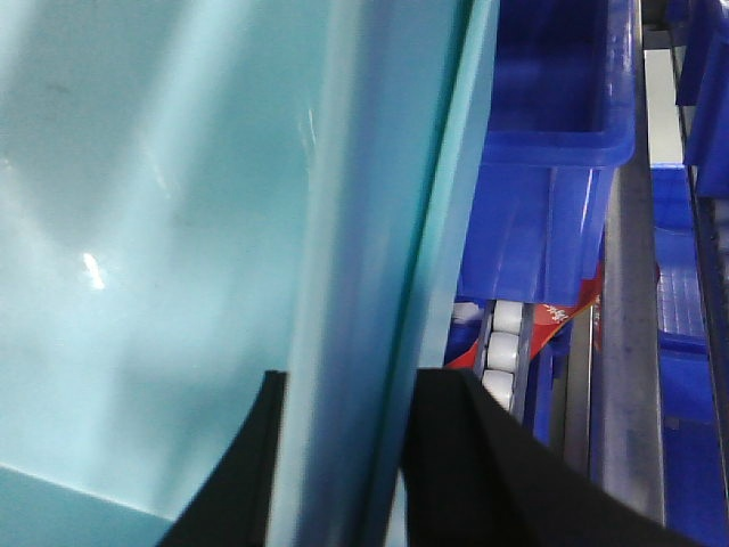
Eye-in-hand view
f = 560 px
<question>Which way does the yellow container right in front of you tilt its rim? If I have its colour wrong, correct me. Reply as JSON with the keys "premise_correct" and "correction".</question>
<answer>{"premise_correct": false, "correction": "The container right in front of you is light blue, not yellow."}</answer>
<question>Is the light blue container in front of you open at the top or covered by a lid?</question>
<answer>It is open at the top, with no lid on it.</answer>
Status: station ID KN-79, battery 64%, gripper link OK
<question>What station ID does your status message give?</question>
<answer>KN-79</answer>
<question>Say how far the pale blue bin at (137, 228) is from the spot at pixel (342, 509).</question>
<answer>163 millimeters</answer>
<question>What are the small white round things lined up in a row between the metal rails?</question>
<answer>Conveyor rollers</answer>
